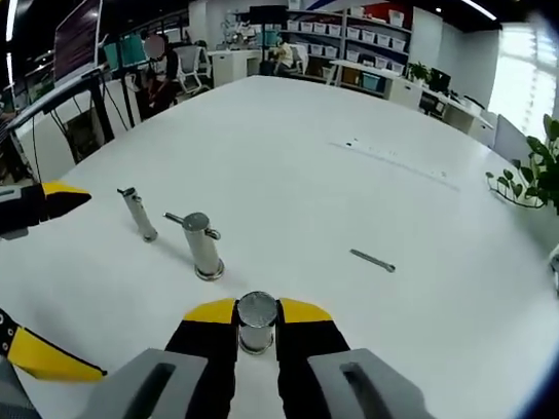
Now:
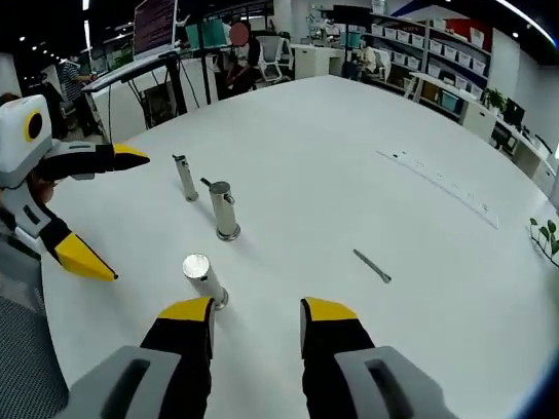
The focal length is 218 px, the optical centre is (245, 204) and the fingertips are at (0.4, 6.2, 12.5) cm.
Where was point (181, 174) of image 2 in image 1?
[132, 210]
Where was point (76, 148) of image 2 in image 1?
out of view
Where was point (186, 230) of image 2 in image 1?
[158, 279]
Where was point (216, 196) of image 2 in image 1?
[193, 233]
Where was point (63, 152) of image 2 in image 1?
out of view
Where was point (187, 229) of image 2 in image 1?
[159, 277]
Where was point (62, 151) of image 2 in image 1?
out of view
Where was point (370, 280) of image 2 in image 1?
[376, 274]
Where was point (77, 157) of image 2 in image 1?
[2, 209]
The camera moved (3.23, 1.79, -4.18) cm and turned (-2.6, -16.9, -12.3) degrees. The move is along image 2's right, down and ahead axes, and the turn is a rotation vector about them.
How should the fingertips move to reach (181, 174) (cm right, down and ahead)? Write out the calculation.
In image 1: (132, 210)
Lens distortion: too large to triangulate
Depth ≈ 25.3 cm
Right of the camera ≈ -7.7 cm
Down from the camera ≈ -3.6 cm
Offset = (right, down, depth) - fingertips = (-7.7, -3.6, 25.3) - (0.4, 6.2, 12.5) = (-8.1, -9.8, 12.8) cm
If I closed now, would that point be between the fingertips? no
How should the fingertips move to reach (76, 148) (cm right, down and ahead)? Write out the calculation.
In image 1: out of view, so can't triangulate
Depth ≈ 18.6 cm
Right of the camera ≈ -19.1 cm
Down from the camera ≈ -6.3 cm
Offset = (right, down, depth) - fingertips = (-19.1, -6.3, 18.6) - (0.4, 6.2, 12.5) = (-19.5, -12.5, 6.1) cm
If I closed now, would that point be between the fingertips? no
